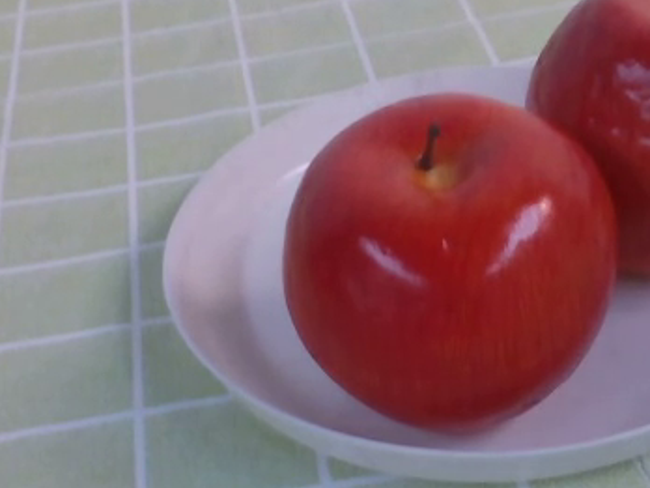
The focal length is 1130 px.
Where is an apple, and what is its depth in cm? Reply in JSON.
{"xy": [452, 232], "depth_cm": 24.5}
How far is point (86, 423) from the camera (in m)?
0.32
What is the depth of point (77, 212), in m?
0.40
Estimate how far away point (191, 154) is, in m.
0.42
